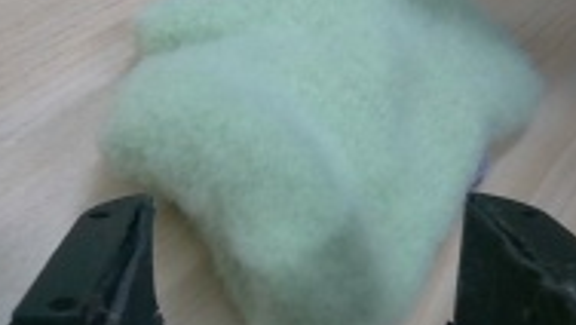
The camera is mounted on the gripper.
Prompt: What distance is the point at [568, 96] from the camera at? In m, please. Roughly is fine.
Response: 0.20 metres

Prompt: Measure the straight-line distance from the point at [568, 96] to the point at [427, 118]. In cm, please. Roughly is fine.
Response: 8 centimetres

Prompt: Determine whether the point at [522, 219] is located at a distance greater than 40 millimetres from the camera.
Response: yep

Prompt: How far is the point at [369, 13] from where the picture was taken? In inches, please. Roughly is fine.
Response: 6 inches

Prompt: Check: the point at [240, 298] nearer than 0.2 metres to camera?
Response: yep

